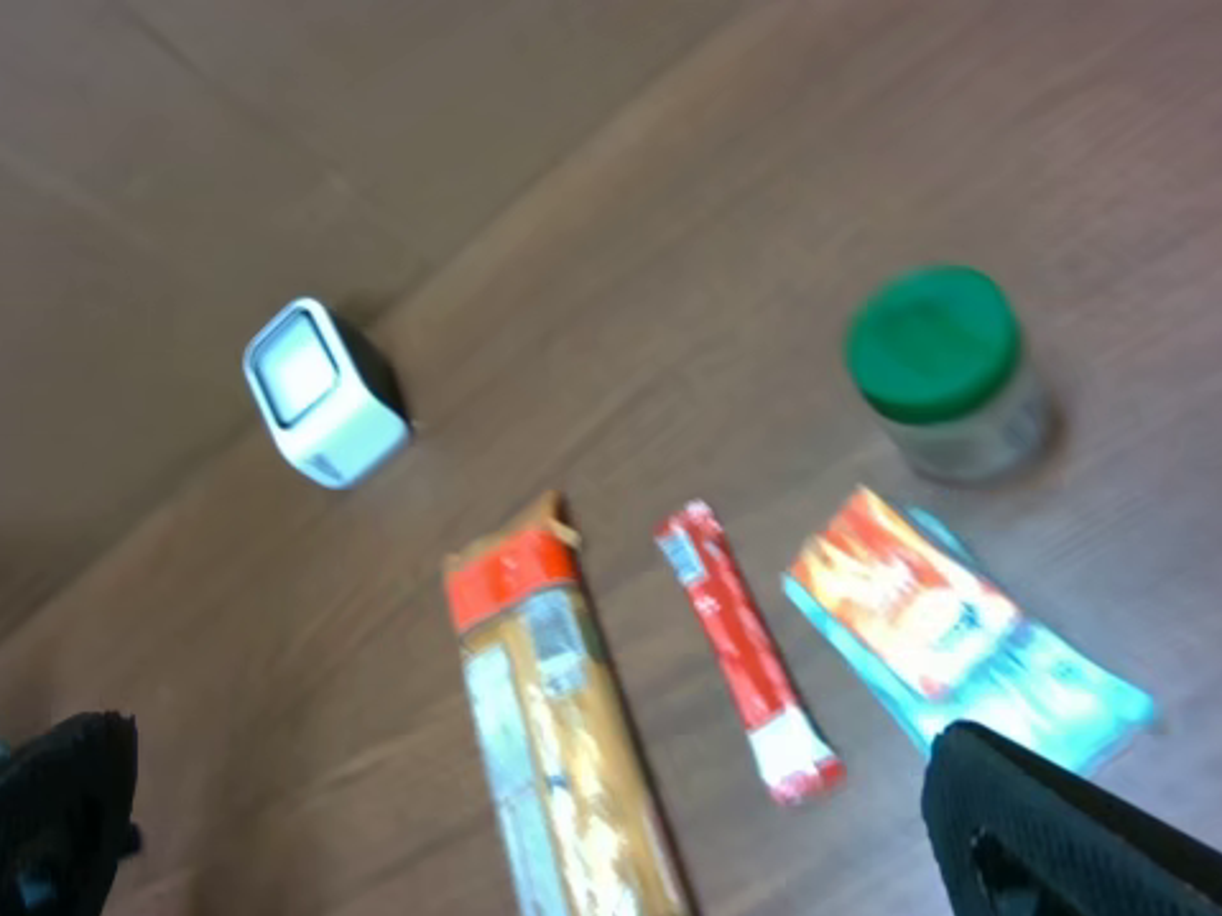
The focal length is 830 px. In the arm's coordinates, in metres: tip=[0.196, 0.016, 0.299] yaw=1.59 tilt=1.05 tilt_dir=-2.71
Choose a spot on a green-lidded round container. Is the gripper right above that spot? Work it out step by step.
Green-lidded round container: at (945, 381)
Going straight down, the gripper lands at: (995, 861)
Error right in the image ≈ 0.032 m (measured in the arm's xy plane; from this camera angle, the point appears left of the landing spot)
Error up in the image ≈ 0.165 m
Image right, in the arm's axes = (cos(yaw), sin(yaw)) = (cos(1.59), sin(1.59)) = (-0.019, 1.000)
Image up, in the arm's axes = (-sin(yaw), cos(yaw)) = (-1.000, -0.019)
Move = error right × image right + error up × image up = 0.032 × (-0.019, 1.000) + 0.165 × (-1.000, -0.019) = (-0.166, 0.029) m
Goal = tip + move = (0.196, 0.016) + (-0.166, 0.029) = (0.030, 0.045) m
Distance to move = √((-0.166)² + 0.029²) = 0.169 m
Lined up (within 0.02 m)? 0.169 ≥ 0.02, so no
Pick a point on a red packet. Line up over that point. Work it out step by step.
Red packet: at (799, 766)
Going straight down, the gripper lands at: (995, 861)
Error right in the image ≈ -0.069 m
Error up in the image ≈ 0.039 m
Image right, in the arm's axes = (cos(yaw), sin(yaw)) = (cos(1.59), sin(1.59)) = (-0.019, 1.000)
Image up, in the arm's axes = (-sin(yaw), cos(yaw)) = (-1.000, -0.019)
Move = error right × image right + error up × image up = -0.069 × (-0.019, 1.000) + 0.039 × (-1.000, -0.019) = (-0.038, -0.070) m
Goal = tip + move = (0.196, 0.016) + (-0.038, -0.070) = (0.158, -0.054) m
Distance to move = √((-0.038)² + (-0.070)²) = 0.080 m
Lined up before moving (within 0.02 m)? 0.080 ≥ 0.02, so no
